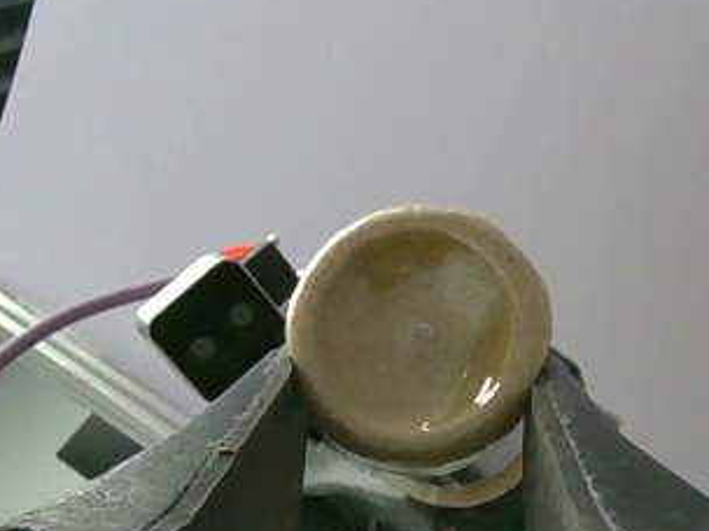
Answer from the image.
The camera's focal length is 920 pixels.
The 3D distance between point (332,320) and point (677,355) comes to 21 inches.
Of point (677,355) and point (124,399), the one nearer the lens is point (677,355).
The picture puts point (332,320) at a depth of 6 inches.
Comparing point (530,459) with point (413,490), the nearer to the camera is point (530,459).
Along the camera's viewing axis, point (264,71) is 26 inches out.
